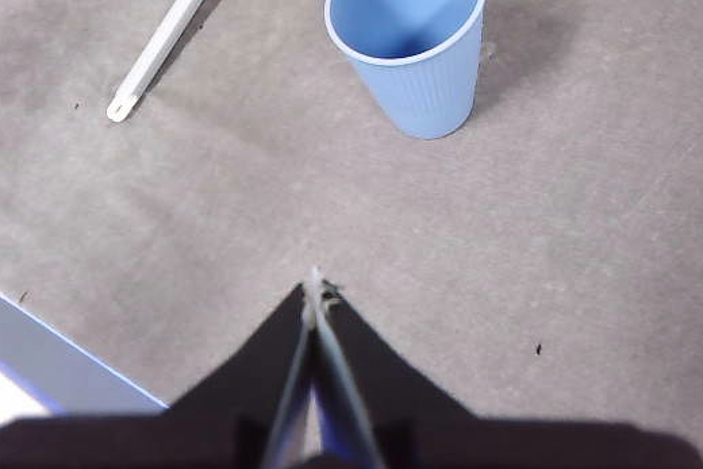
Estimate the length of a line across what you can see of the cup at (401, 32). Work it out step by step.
True span ≈ 7.9 cm
Opposite edges: (327, 24), (480, 41)
Span in the image = √((480 - 327)² + (41 - 24)²) = 154 px
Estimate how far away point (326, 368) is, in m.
0.104
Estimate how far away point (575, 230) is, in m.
0.348
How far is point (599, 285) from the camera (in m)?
0.333
